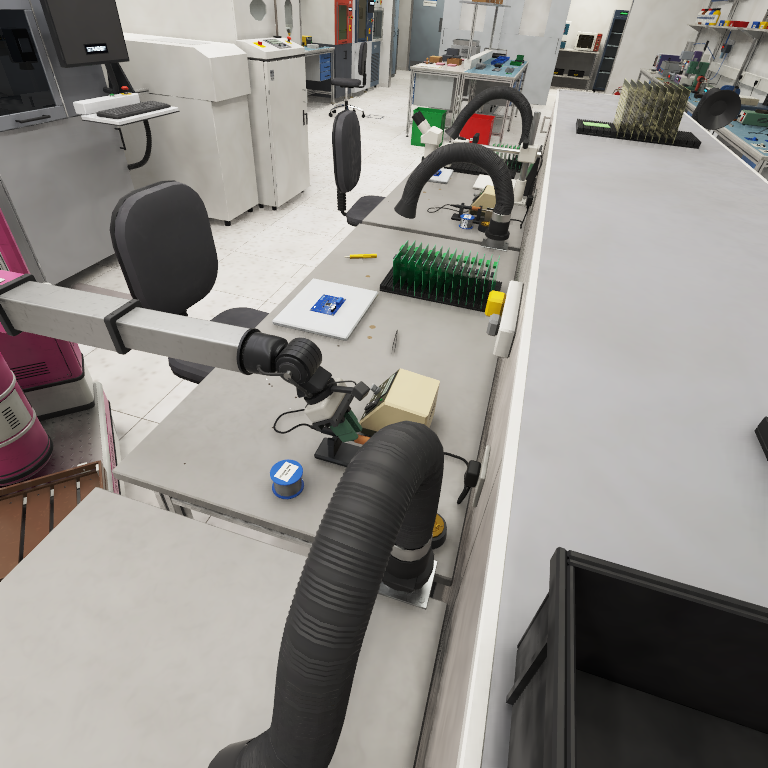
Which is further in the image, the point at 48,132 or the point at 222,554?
the point at 48,132

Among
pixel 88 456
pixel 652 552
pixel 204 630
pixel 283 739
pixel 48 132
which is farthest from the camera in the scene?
pixel 48 132

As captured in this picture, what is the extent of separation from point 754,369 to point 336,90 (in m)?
9.457

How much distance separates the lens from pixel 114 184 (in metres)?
2.994

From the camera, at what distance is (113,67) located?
268.6 centimetres

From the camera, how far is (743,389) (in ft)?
1.962

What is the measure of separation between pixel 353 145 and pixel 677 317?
245.4 cm

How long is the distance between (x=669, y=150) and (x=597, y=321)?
1432mm

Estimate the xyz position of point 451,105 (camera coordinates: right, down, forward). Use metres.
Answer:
(0.942, -3.887, 6.489)

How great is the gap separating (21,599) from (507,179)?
6.080ft

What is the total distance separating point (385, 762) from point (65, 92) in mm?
3349

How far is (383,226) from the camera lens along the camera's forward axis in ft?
6.833

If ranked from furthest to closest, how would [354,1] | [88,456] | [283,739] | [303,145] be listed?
[354,1] → [303,145] → [88,456] → [283,739]

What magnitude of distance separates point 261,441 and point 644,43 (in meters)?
11.455

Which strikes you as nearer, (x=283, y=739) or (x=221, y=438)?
(x=283, y=739)

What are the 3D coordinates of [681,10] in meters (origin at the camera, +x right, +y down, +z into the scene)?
(5.381, -6.755, 8.409)

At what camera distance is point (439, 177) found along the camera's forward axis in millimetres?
2632

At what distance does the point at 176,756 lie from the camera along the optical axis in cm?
60.0

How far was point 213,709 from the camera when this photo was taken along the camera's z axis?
64.1cm

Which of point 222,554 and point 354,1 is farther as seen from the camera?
point 354,1

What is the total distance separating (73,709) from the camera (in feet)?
2.073

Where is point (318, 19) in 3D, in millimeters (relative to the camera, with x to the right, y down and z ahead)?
(-1096, -6100, 7780)

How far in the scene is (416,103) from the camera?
6536 mm
